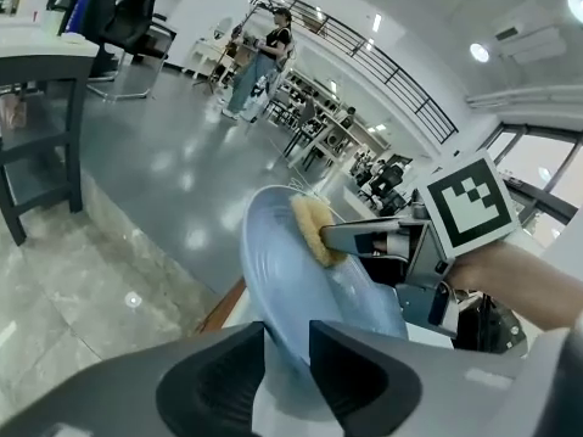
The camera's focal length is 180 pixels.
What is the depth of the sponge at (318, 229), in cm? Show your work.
True size ~ 8.9 cm
Edge pixels: (306, 195), (331, 265)
Size in pixels = sqrt((331 - 306)**2 + (265 - 195)**2) = 74 px
Distance from the camera = focal length * true size / size in pixels = 180 * 8.9 / 74 = 21.6 cm
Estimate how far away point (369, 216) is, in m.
3.191
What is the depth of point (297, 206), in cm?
21.1
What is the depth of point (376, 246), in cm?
17.0
